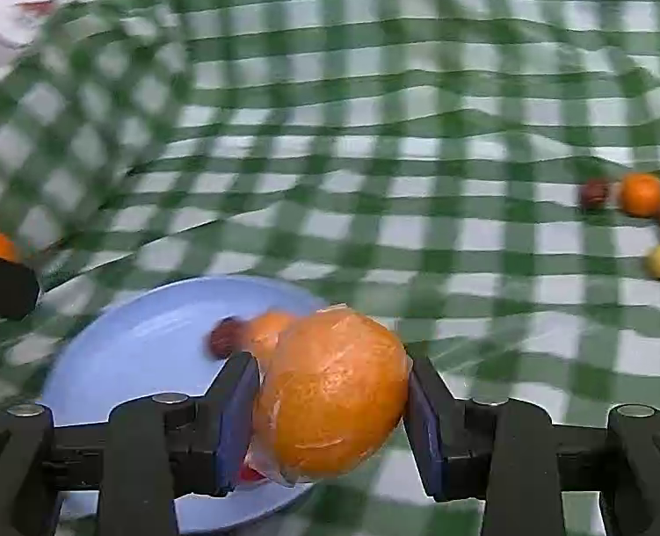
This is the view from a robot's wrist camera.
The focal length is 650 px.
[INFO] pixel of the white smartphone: white smartphone not found
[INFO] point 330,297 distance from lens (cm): 45.7
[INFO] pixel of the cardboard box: not visible
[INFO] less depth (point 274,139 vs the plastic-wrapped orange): plastic-wrapped orange
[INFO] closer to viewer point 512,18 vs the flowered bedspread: flowered bedspread not found
